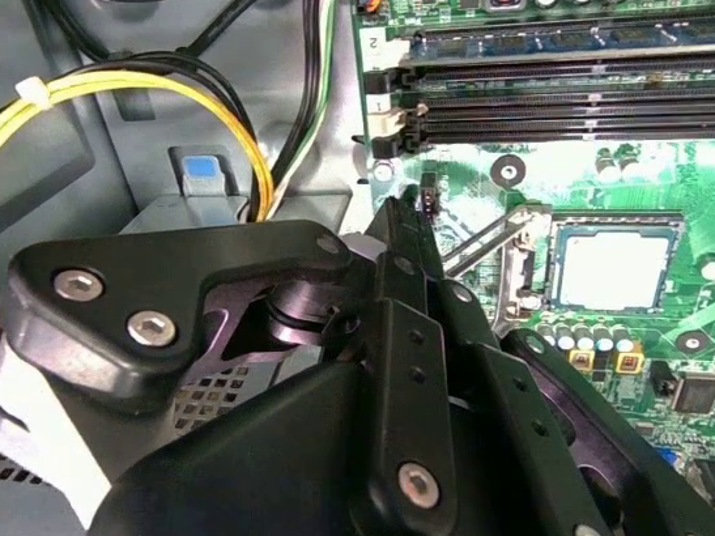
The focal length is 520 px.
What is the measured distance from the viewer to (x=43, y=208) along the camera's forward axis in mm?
182

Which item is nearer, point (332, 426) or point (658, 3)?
point (332, 426)

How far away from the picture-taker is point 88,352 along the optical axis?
0.065 m

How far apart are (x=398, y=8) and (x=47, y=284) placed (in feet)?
0.424

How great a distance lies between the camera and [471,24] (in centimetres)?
15.3

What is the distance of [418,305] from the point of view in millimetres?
111

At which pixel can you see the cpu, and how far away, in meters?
(612, 268), 0.184 meters

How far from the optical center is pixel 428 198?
181 millimetres

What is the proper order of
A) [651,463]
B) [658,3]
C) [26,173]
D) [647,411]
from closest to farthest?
[651,463] < [658,3] < [26,173] < [647,411]

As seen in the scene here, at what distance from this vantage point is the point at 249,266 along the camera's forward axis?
0.308ft

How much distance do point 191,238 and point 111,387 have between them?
0.033m

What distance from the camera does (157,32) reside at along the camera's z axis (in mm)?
183

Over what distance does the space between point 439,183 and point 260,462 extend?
0.140 m

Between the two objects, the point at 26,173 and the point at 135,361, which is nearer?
the point at 135,361

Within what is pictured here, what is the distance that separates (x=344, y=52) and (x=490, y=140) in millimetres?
57

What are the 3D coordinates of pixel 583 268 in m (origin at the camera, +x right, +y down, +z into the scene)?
(0.082, 0.000, 0.186)

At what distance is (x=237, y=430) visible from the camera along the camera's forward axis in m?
0.067

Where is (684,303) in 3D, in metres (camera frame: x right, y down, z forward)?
(0.125, 0.014, 0.195)
